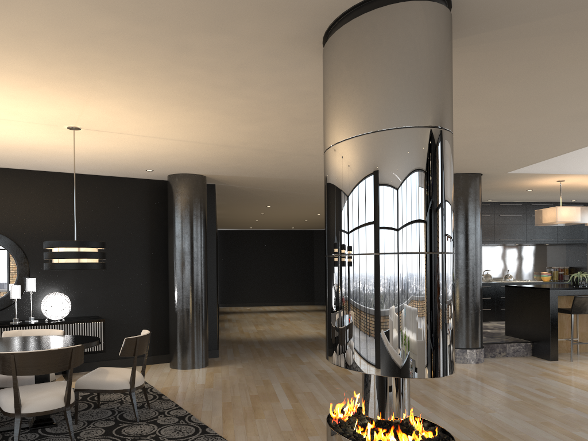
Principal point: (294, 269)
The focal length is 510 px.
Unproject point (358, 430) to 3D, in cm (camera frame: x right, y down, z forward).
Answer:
(35, 88, 276)

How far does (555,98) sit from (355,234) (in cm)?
258

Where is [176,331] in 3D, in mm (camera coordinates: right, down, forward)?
(-1644, 875, 7096)

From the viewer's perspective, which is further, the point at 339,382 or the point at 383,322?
the point at 339,382

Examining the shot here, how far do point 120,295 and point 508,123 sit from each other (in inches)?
214

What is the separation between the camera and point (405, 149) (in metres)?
2.39

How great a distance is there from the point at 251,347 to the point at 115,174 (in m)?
3.72

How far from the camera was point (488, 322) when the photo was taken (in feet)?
34.1

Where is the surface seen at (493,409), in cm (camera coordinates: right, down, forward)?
(196, 138, 497)

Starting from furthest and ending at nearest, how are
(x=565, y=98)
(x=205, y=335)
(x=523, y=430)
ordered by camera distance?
(x=205, y=335), (x=523, y=430), (x=565, y=98)

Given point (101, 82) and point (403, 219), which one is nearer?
point (403, 219)

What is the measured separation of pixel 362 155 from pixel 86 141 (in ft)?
12.3

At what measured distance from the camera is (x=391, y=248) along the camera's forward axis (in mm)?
2418

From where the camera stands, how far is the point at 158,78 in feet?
11.5

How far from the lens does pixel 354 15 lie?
257 cm

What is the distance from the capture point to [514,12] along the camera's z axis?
2634mm

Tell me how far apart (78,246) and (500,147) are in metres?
4.53

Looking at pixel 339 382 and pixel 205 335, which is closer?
pixel 339 382

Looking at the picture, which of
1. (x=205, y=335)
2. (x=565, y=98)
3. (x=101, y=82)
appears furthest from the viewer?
(x=205, y=335)

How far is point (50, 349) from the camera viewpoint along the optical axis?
3940 mm

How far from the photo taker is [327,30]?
280 cm

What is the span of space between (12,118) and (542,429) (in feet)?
17.4

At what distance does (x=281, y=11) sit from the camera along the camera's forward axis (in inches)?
102
